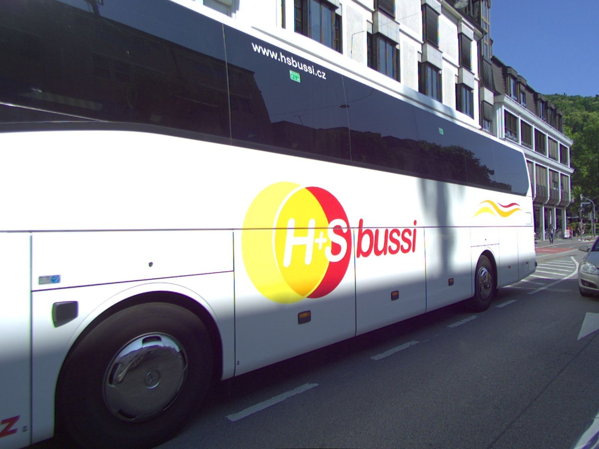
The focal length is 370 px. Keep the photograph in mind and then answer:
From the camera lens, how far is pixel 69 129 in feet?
7.89

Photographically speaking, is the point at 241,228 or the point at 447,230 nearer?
the point at 241,228

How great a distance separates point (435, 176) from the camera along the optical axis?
17.9ft

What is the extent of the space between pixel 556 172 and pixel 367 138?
44.0m

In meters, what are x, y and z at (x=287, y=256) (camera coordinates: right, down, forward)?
(-0.11, 0.29, 3.53)

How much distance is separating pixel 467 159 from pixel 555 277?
7.29 meters

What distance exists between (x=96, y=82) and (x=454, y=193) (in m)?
5.21

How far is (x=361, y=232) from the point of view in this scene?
431 cm

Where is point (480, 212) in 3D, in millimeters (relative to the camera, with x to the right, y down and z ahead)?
(3290, -210, 6582)

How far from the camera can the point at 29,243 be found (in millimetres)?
2250

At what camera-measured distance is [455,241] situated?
5886 mm

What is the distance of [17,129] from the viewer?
2169mm

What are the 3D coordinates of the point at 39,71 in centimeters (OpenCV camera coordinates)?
(-153, -87, 227)

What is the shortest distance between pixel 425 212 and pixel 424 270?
0.81 meters

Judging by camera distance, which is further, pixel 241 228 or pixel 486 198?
pixel 486 198

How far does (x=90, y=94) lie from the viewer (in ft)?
8.09

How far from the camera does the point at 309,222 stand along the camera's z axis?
12.3 ft

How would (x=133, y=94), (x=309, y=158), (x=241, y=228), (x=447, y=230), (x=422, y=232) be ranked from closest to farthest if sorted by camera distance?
1. (x=133, y=94)
2. (x=241, y=228)
3. (x=309, y=158)
4. (x=422, y=232)
5. (x=447, y=230)

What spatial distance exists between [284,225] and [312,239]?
37 cm

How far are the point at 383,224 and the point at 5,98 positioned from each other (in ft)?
12.1

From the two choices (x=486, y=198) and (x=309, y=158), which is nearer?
(x=309, y=158)

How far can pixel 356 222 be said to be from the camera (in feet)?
14.0

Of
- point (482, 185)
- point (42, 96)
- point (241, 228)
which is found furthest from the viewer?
point (482, 185)
